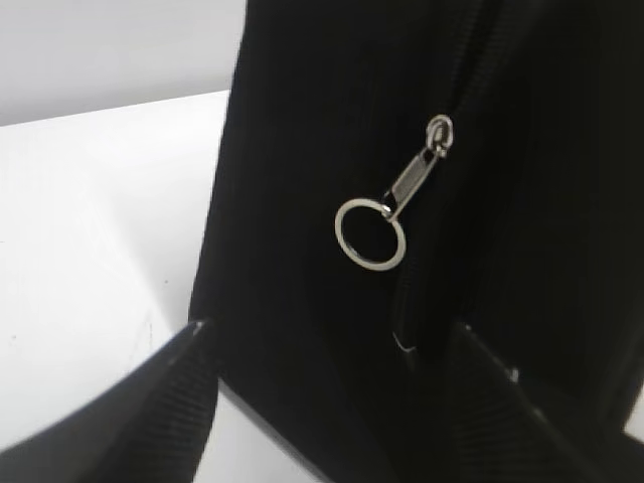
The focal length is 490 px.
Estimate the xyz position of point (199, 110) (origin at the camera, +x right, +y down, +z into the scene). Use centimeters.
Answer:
(-9.7, -9.1, 39.4)

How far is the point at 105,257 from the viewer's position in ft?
0.84

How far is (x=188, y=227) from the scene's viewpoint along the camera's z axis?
281 mm

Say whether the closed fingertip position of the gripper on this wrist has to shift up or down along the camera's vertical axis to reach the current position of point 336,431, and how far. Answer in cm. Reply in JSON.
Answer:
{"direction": "down", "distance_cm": 4.7}

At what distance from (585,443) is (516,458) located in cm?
1.5

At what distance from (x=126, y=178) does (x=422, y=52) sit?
0.757 feet

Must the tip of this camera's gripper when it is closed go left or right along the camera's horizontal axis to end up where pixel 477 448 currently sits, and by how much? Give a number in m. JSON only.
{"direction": "right", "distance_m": 0.029}

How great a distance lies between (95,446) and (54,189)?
0.26 meters

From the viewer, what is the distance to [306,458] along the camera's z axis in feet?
0.62

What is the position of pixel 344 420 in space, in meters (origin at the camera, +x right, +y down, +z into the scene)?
(0.009, 0.075, 0.190)

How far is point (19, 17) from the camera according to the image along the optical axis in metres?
0.33

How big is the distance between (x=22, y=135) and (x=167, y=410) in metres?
0.31

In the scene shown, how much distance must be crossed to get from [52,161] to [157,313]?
0.15m

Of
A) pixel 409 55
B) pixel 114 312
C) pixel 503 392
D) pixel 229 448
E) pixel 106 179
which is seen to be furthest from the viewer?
pixel 106 179

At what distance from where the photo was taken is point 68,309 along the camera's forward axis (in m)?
0.23

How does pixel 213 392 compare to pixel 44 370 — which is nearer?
pixel 213 392

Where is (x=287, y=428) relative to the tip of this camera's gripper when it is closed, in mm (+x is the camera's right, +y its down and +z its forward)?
(-16, 48, 76)

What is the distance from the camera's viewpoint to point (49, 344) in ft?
0.69

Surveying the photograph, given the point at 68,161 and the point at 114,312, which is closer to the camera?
the point at 114,312

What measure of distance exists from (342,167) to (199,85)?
31.6cm

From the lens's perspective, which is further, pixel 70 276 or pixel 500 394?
pixel 70 276

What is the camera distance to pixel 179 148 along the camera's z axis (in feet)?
1.14

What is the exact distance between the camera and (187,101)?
1.323 feet

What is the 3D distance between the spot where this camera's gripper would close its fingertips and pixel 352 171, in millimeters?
64

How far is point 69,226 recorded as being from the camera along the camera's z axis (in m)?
0.27

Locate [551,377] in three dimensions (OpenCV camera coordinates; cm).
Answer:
(6.3, 4.2, 13.8)

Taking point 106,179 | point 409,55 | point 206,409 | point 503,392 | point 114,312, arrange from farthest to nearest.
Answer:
point 106,179 > point 114,312 > point 409,55 > point 206,409 > point 503,392
